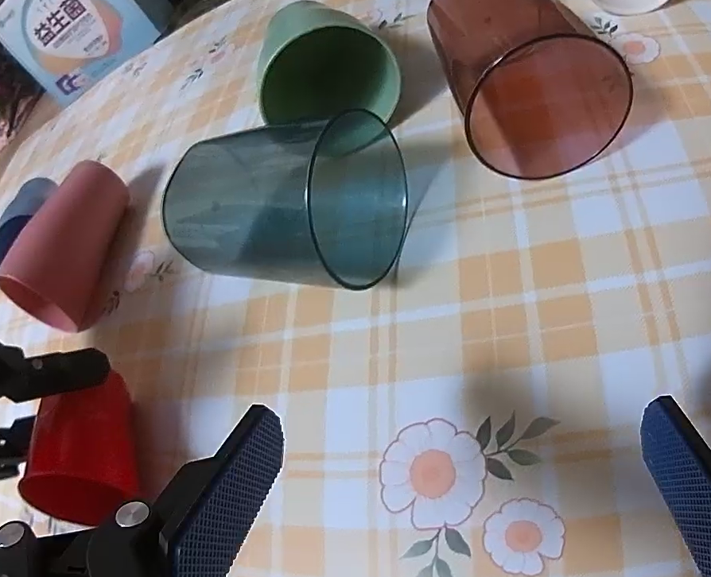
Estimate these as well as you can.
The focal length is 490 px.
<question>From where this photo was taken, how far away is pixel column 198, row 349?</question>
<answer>23.7cm</answer>
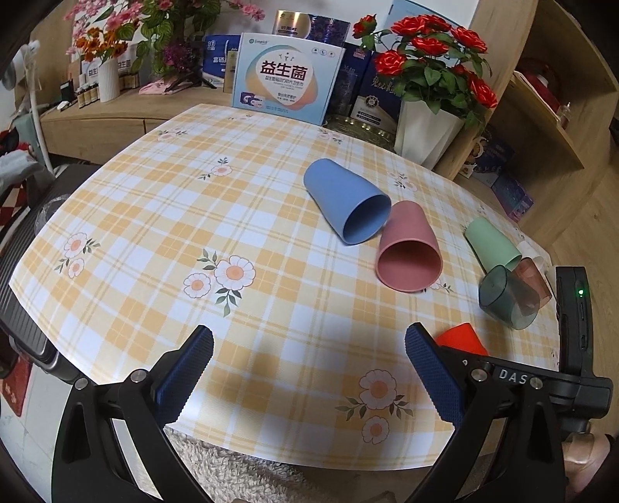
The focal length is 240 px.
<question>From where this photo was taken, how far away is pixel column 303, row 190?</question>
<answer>32.3cm</answer>
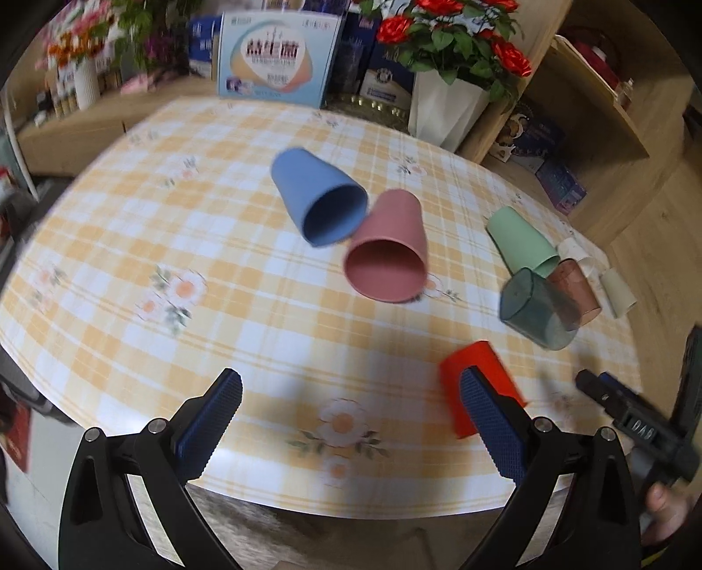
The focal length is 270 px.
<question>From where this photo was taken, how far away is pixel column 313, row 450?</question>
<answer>16.8cm</answer>
